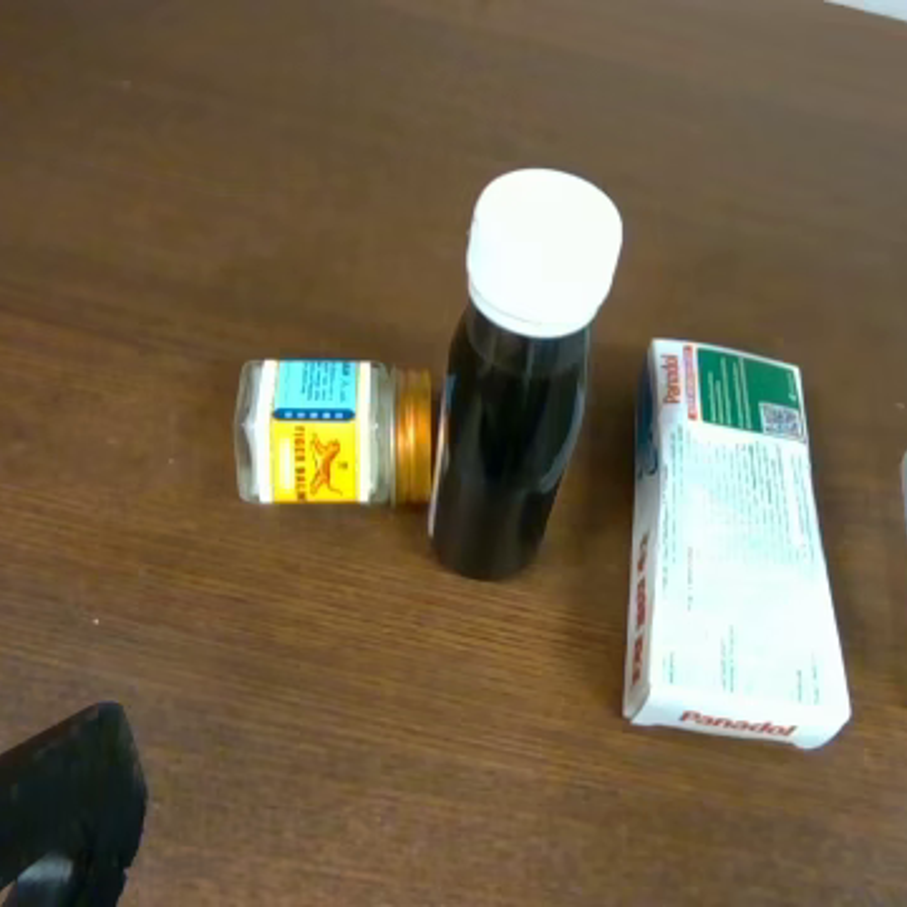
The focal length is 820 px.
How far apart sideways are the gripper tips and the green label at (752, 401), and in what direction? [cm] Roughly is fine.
right by 7 centimeters

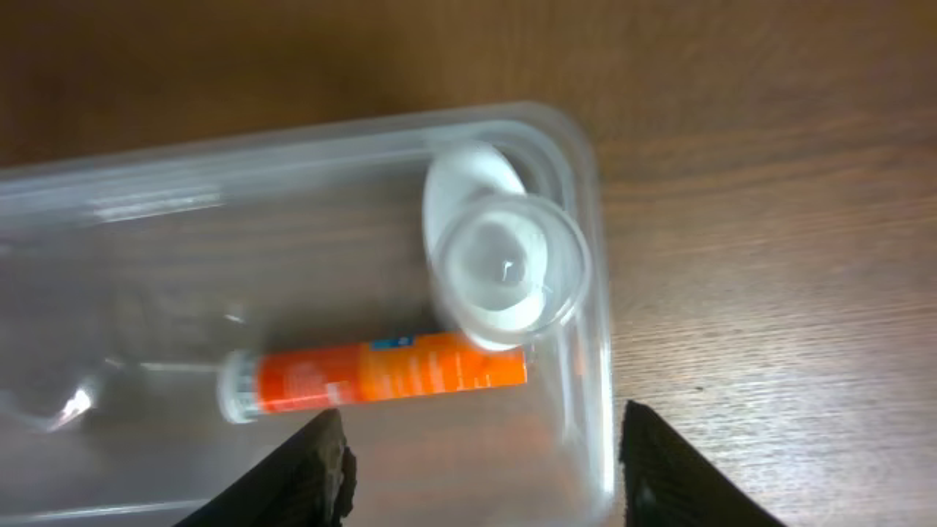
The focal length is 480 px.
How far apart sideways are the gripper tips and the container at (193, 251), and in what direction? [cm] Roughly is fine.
left by 14 centimeters

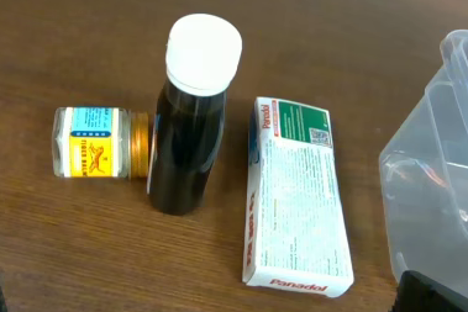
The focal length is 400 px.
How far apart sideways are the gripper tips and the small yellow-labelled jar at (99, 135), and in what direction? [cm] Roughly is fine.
left by 5 centimeters

